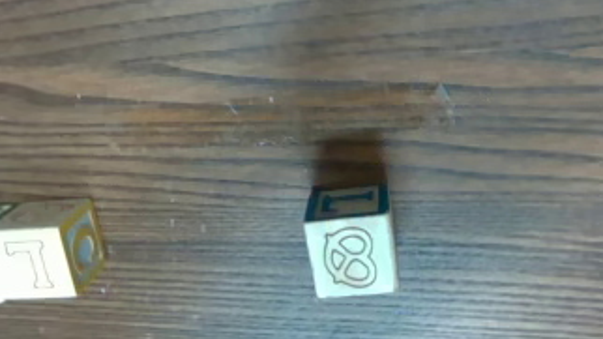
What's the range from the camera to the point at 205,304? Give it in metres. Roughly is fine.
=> 0.26 metres, roughly.
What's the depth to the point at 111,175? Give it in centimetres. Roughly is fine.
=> The depth is 24 centimetres.
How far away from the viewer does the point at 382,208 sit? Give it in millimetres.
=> Its depth is about 206 millimetres.
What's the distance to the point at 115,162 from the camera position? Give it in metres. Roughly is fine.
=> Somewhere near 0.24 metres.
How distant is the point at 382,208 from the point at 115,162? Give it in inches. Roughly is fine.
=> Estimated: 4 inches.
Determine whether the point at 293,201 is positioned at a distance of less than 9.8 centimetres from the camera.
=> No.
